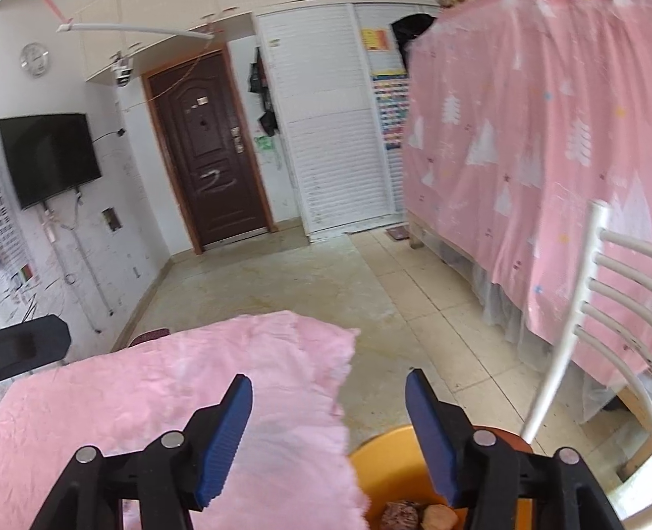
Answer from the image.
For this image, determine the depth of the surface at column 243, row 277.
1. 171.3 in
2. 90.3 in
2. 90.3 in
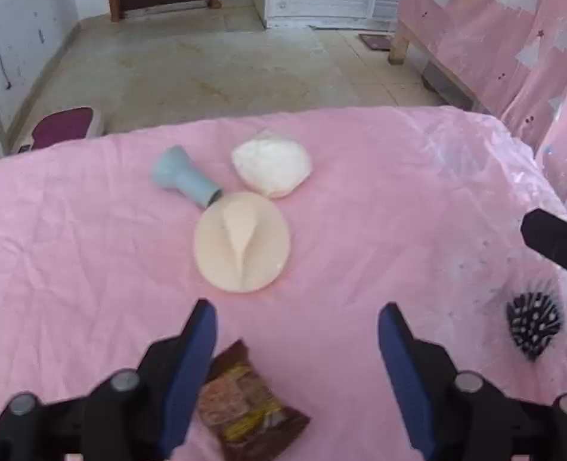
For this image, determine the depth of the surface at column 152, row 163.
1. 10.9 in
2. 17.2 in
1. 10.9 in
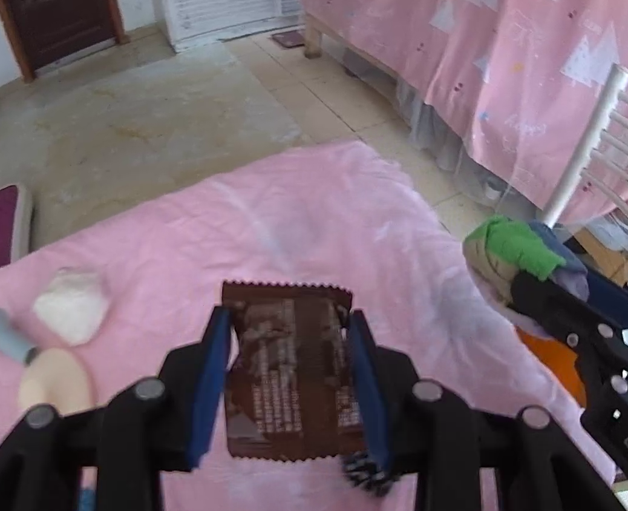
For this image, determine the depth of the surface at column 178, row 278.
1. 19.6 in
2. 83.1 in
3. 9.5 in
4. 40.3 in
3. 9.5 in
